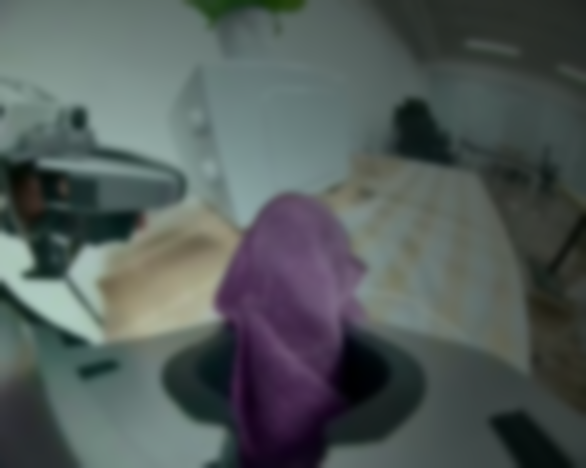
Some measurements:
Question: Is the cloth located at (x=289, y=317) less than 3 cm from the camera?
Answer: nope

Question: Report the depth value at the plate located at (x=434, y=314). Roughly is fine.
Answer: I'd estimate 14 cm.

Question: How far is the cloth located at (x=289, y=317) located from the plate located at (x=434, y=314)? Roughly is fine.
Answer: It's about 17 cm.

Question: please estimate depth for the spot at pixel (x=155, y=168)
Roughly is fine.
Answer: Approximately 9 cm.

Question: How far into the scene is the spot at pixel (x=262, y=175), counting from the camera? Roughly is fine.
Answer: I'd say 26 cm.

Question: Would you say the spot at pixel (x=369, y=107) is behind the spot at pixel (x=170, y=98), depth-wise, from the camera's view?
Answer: yep

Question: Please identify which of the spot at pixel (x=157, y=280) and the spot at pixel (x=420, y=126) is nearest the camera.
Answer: It's the spot at pixel (x=157, y=280).

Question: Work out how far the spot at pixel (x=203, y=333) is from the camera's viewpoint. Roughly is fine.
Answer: Roughly 6 cm from the viewpoint.

